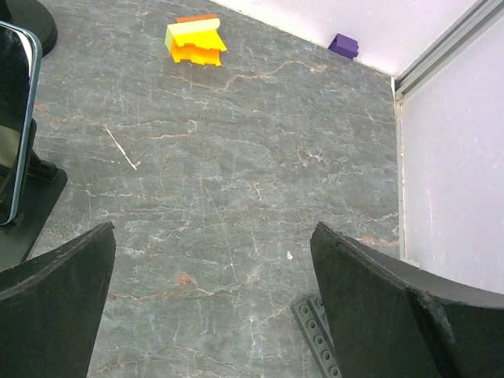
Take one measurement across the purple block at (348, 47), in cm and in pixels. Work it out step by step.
Real size ≈ 4.6 cm
Edges: (332, 41), (358, 51)
Size in the image = √((358 − 332)² + (51 − 41)²) = 28 px
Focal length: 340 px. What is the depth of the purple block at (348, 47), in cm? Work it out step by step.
Distance = focal length × real size / size in the image = 340 × 4.6 / 28 = 55.9 cm
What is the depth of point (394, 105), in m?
0.555
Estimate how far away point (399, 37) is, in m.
0.554
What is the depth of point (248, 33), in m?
0.534
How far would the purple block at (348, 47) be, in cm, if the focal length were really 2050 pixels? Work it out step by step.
Distance = focal length × real size / size in the image = 2050 × 4.6 / 28 = 336.8 cm
